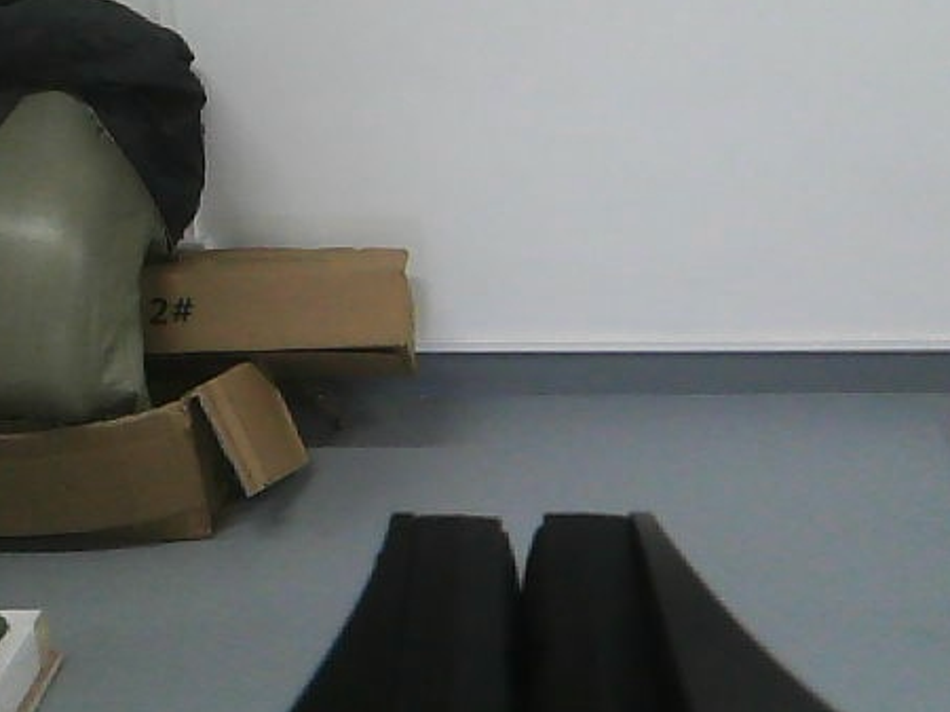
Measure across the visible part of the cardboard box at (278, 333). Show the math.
Actual size ~ 25.0 cm
Edge pixels: (277, 251), (279, 378)
Size in pixels = sqrt((279 - 277)**2 + (378 - 251)**2) = 127 px
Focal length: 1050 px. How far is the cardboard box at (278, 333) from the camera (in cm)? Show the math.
Distance = focal length * actual size / size in pixels = 1050 * 25.0 / 127 = 206.7 cm
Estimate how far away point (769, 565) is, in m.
1.69
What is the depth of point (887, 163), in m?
2.10
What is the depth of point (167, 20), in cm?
199.6
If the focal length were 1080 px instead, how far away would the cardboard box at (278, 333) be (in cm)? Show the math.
Distance = focal length * actual size / size in pixels = 1080 * 25.0 / 127 = 212.6 cm
